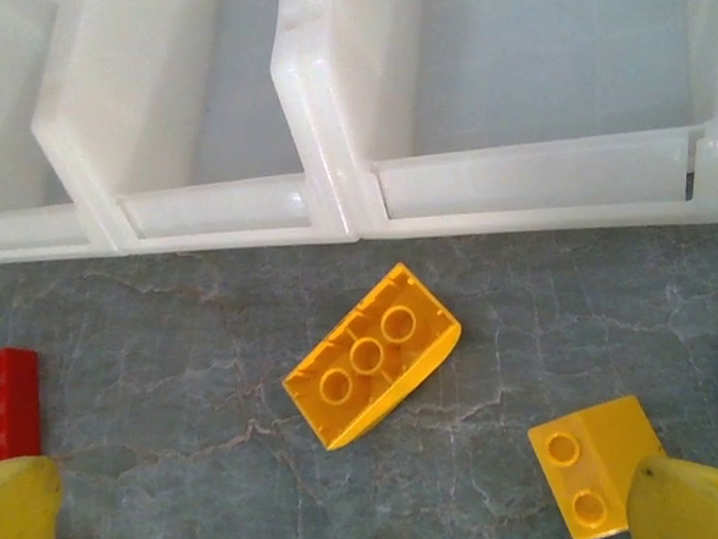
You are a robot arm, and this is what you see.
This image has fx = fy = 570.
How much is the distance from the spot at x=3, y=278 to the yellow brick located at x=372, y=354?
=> 0.269 meters or so.
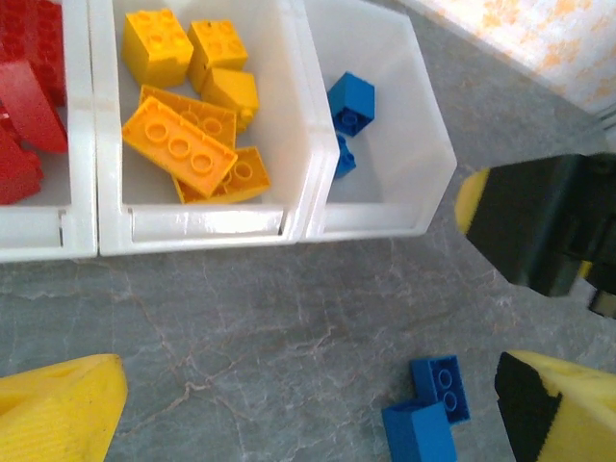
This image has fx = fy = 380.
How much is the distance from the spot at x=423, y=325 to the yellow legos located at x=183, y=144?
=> 0.240 meters or so.
